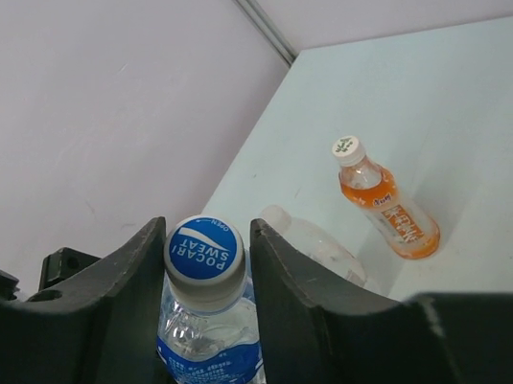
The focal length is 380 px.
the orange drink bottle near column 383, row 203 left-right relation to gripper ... right
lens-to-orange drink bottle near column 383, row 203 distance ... 16 in
